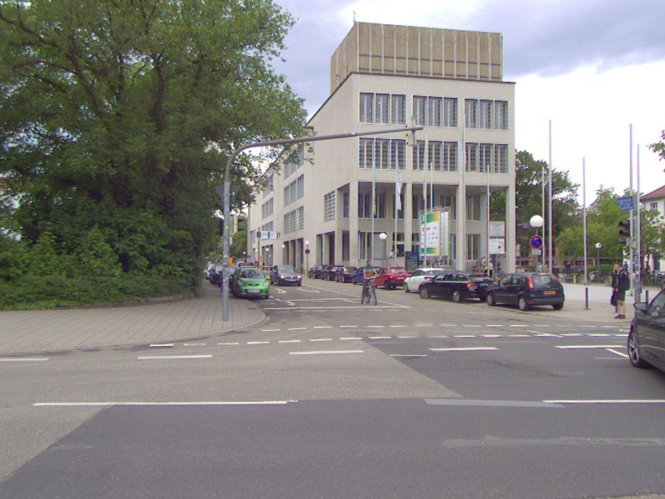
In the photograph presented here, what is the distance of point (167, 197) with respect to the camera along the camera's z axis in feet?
83.6

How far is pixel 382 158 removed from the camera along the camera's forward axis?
5442 centimetres

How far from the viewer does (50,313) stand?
50.0 feet

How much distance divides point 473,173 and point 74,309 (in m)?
46.7

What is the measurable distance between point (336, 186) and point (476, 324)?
146ft

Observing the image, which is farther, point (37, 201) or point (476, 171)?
point (476, 171)

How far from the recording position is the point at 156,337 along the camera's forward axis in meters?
12.1

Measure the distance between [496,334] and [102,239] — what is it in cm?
1447

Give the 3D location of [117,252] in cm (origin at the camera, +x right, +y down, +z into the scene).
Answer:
(-919, 11, 2308)

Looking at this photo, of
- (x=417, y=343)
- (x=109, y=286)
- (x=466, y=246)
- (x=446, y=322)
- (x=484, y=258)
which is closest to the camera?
(x=417, y=343)

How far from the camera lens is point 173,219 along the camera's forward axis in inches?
983

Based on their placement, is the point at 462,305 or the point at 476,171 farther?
the point at 476,171

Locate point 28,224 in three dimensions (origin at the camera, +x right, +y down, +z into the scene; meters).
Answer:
(-12.57, -1.00, 21.96)

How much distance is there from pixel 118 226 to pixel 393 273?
64.7 ft

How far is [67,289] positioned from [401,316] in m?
11.0

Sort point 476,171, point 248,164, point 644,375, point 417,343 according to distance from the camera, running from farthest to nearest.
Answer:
1. point 476,171
2. point 248,164
3. point 417,343
4. point 644,375

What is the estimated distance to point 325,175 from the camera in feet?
205

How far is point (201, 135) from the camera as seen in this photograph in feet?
71.3

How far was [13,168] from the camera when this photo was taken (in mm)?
22945

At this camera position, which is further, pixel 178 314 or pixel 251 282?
pixel 251 282

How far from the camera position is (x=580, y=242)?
5195 cm

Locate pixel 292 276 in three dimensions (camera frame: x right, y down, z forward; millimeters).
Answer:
(-2957, 1868, 40393)

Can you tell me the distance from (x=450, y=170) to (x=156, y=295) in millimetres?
39860
